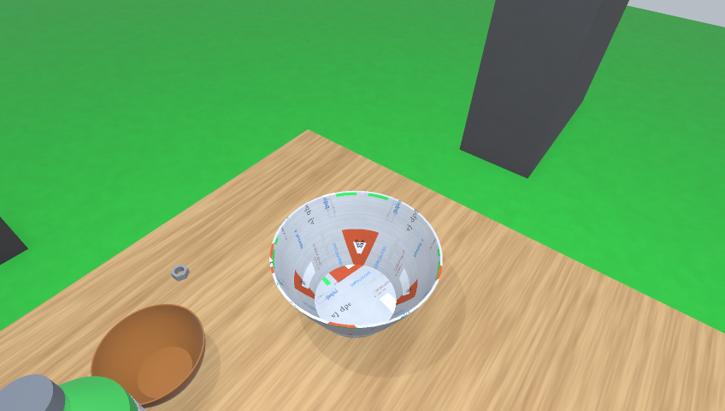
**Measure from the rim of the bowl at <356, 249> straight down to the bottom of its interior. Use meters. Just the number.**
0.084

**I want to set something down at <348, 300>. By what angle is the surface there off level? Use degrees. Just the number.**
0

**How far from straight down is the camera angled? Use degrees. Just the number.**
45

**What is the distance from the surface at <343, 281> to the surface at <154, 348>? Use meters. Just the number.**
0.200

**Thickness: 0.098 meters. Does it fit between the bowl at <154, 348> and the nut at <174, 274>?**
no

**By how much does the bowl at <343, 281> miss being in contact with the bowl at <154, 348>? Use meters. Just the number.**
0.080

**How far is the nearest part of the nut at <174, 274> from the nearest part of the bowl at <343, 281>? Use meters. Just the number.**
0.134

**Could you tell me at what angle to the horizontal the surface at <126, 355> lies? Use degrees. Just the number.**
59

